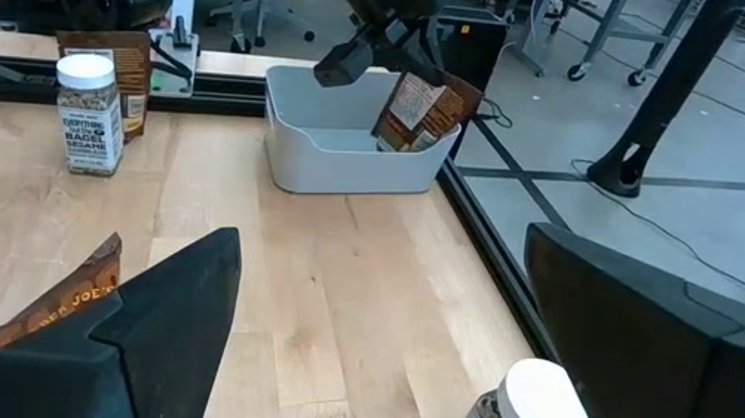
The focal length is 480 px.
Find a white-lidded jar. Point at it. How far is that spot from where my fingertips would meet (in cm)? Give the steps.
Where the fingertips would meet: pixel (381, 246), depth ≈ 10.9 cm
White-lidded jar: pixel (88, 97), depth ≈ 40.9 cm
Forward = object depth - fingertip depth = 40.9 - 10.9 = 30.0 cm
Right of the fingertips ≈ -22.1 cm
Down from the fingertips ≈ -7.6 cm
Distance = sqrt(forward^2 + right^2 + down^2) = sqrt(30.0^2 + (-22.1)^2 + (-7.6)^2) = 38.0 cm
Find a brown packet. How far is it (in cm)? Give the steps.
Pixel: (425, 110)
Edge pixels: (389, 98), (449, 130)
Span in pixels = sqrt((449 - 389)^2 + (130 - 98)^2) = 68 px
True span ≈ 7.5 cm
Depth = focal length * true span / span in pixels = 480 * 7.5 / 68 = 52.9 cm
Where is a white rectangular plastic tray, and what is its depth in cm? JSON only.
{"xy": [325, 160], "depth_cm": 46.6}
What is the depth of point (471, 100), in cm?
48.5
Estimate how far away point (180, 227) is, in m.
0.422
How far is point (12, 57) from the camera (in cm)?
57.2
